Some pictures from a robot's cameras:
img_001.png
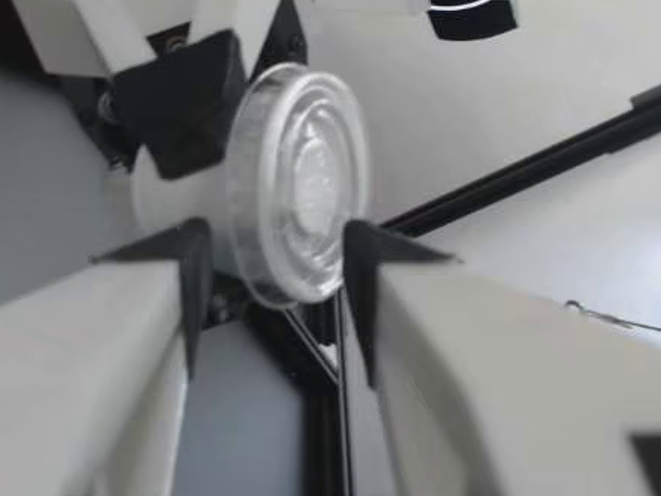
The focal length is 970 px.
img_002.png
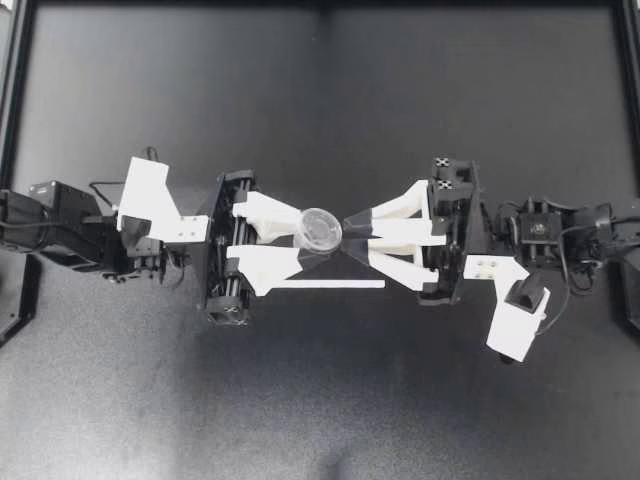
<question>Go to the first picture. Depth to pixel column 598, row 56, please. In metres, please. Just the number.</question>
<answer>0.768</answer>
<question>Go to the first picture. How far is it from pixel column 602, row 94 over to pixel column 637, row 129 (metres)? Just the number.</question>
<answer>0.044</answer>
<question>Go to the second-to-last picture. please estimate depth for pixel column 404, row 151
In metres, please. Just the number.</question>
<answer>0.802</answer>
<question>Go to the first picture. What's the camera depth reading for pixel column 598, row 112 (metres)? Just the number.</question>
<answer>0.768</answer>
